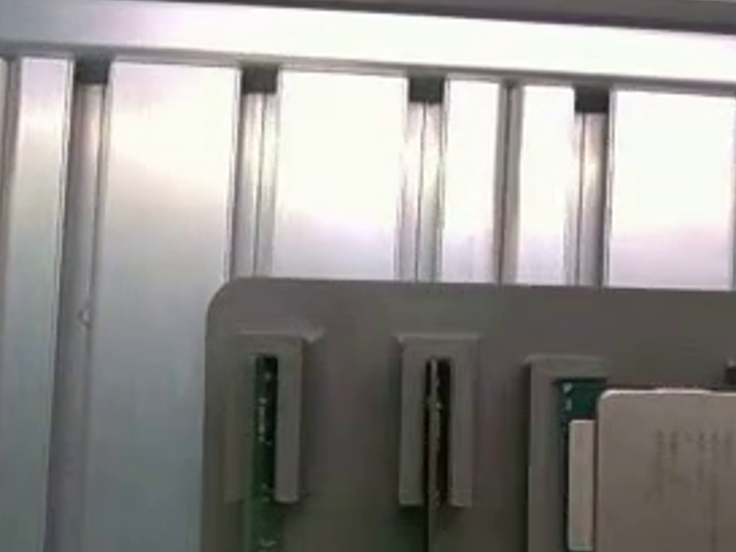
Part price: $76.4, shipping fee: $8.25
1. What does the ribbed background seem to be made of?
Shiny silver metal
2. the point at (586, 418) or the point at (101, 103) nearer to camera
the point at (586, 418)
3. Ranking the point at (233, 477) and the point at (20, 238) by distance from the camera, which comes out farther?
the point at (20, 238)
4. Estimate how far the point at (106, 74) lies from the point at (233, 477) in the physical scene. No need to be exact.
11 cm
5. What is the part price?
The part price is $76.4.
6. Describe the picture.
A grey slotted holder with thin green parts and a silver plate with faint markings sits in front of shiny metal profiles.
7. Would you say the square silver processor at pixel (683, 491) lies more than 9 cm from where the camera is? Yes or no?
yes
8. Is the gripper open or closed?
Can't tell, no gripper visible
